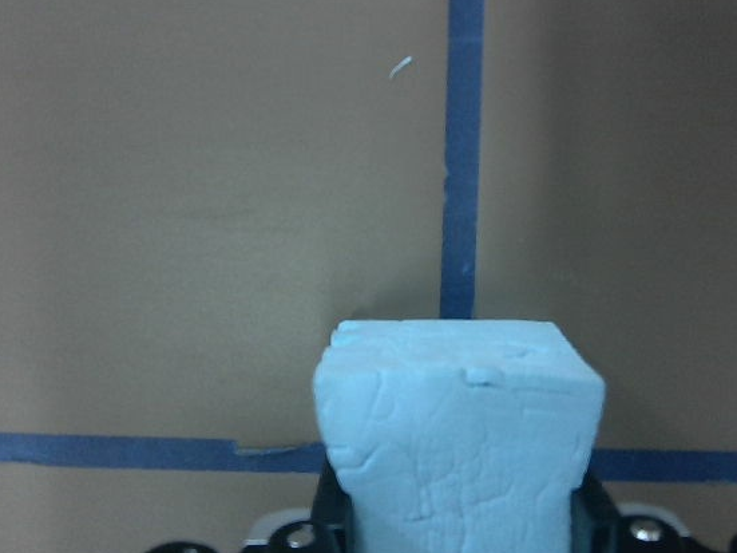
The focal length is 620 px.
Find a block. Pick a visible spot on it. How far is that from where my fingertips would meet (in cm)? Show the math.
Where the fingertips would meet: at (450, 474), depth: about 16.0 cm
Block: at (459, 423), depth: about 12.7 cm
Forward = object depth - fingertip depth = 12.7 - 16.0 = -3.3 cm
Right of the fingertips: about -0.1 cm
Down from the fingertips: about -2.2 cm
Distance = sqrt(forward^2 + right^2 + down^2) = sqrt((-3.3)^2 + (-0.1)^2 + (-2.2)^2) = 4.0 cm
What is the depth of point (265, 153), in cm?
17.6
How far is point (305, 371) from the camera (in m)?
0.181
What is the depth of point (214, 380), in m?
0.182
